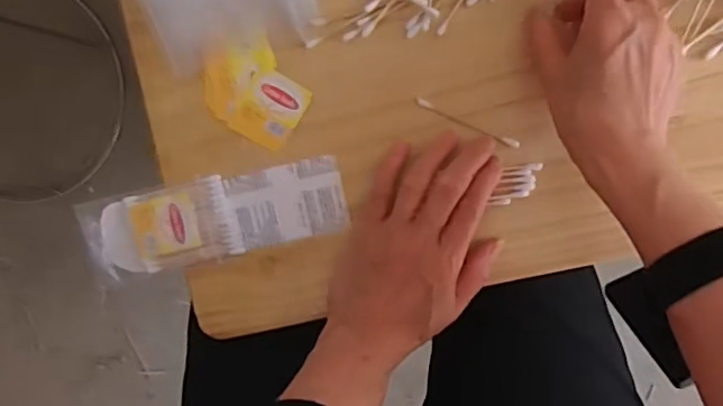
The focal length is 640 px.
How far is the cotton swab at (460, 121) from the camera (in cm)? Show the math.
Endpoints: (415, 100), (519, 147)
Actual size ≈ 7.8 cm
Size in pixels = √((519 - 415)² + (147 - 100)²) = 114 px
Depth = focal length · actual size / size in pixels = 640 · 7.8 / 114 = 43.8 cm
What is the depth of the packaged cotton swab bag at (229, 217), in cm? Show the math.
Endpoints: (88, 244), (343, 189)
Actual size ≈ 18.6 cm
Size in pixels = √((343 - 88)² + (244 - 189)²) = 261 px
Depth = focal length · actual size / size in pixels = 640 · 18.6 / 261 = 45.6 cm
